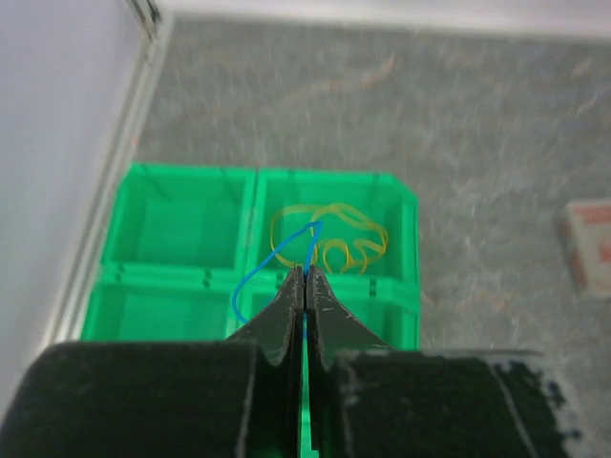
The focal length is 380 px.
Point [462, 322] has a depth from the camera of 41.5 cm.
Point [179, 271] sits 36.3 cm from the camera.
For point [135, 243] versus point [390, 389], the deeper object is point [135, 243].
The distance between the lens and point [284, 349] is 7.4 cm.
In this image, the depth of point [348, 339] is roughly 8.1 cm.
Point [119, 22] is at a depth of 54.2 cm.
